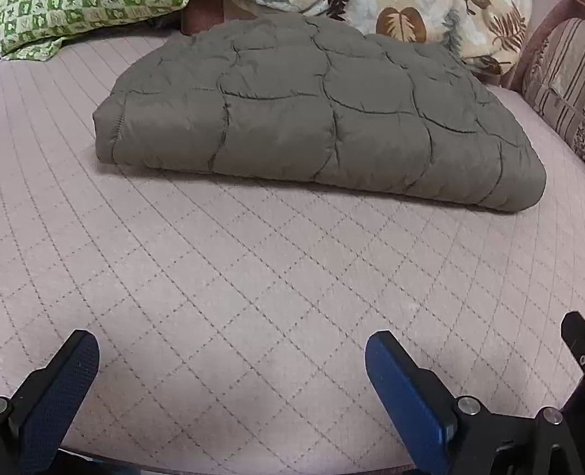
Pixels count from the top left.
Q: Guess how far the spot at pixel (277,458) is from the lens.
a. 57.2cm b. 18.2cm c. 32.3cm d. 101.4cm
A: b
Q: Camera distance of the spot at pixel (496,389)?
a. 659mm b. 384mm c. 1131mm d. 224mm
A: d
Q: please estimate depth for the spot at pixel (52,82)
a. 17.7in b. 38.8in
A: a
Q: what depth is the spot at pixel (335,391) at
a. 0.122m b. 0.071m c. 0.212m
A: c
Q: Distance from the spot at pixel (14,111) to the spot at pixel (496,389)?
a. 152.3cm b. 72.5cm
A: b
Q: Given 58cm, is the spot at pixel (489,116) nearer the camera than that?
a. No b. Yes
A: b
